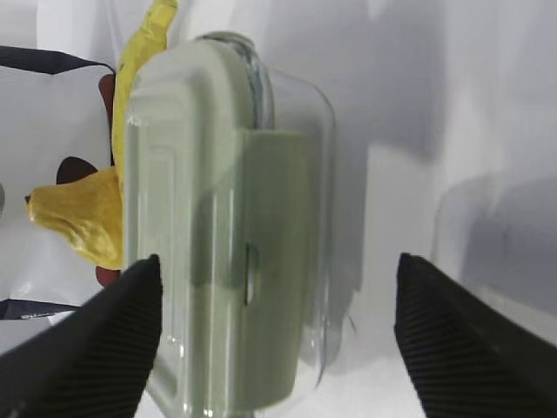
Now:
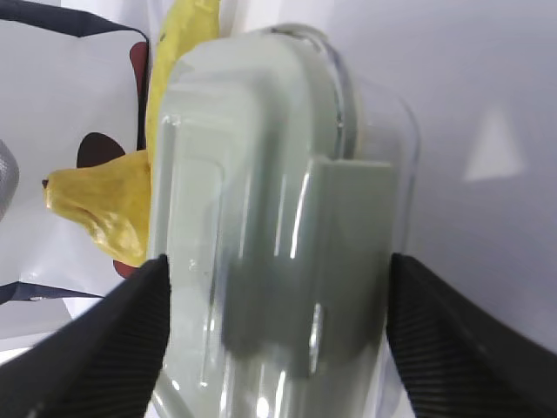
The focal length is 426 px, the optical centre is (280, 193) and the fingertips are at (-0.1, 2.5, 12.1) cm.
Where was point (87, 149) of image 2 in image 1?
[65, 171]
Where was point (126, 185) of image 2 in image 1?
[99, 196]
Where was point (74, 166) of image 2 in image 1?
[53, 184]
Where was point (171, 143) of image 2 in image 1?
[135, 140]
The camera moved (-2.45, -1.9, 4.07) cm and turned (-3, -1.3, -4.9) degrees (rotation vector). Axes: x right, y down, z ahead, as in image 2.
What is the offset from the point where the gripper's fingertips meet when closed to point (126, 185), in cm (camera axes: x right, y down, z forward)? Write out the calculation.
In image 1: (99, 196)
Lens distortion: small
Corrected for the turn = (99, 196) rotated by (3, 1.3, 4.9) degrees = (111, 159)
Parallax in y = 159 − 185 = -26 px
Pixels from centre = 159 − 193 = -34 px
Depth = (focal length × move down − pixels from centre × move ahead) ÷ parallax = (426 × (-1.9) − (-34) × 4.07) ÷ (-26) = (-809.4 − (-138.38)) ÷ (-26) = -671.02 ÷ (-26) = 25.8 cm
Right of the camera = (x − centre x) × depth ÷ focal length = (126 − 280) × 25.8 ÷ 426 = -9.3 cm
Down from the camera = (y − centre y) × depth ÷ focal length = (185 − 193) × 25.8 ÷ 426 = -0.5 cm
From the fingertips = (right, down, depth) − fingertips = (-9.3, -0.5, 25.8) − (-0.1, 2.5, 12.1) = (-9.2, -3.0, 13.7) cm
Between the fingers? no
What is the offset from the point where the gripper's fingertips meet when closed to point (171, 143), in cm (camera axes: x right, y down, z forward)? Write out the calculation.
In image 1: (135, 140)
Lens distortion: too large to triangulate
Depth ≈ 14.7 cm
Right of the camera = (x − centre x) × depth ÷ focal length = (171 − 280) × 14.7 ÷ 426 = -3.8 cm
Down from the camera = (y − centre y) × depth ÷ focal length = (143 − 193) × 14.7 ÷ 426 = -1.7 cm
From the fingertips = (right, down, depth) − fingertips = (-3.8, -1.7, 14.7) − (-0.1, 2.5, 12.1) = (-3.7, -4.2, 2.6) cm
Between the fingers? no
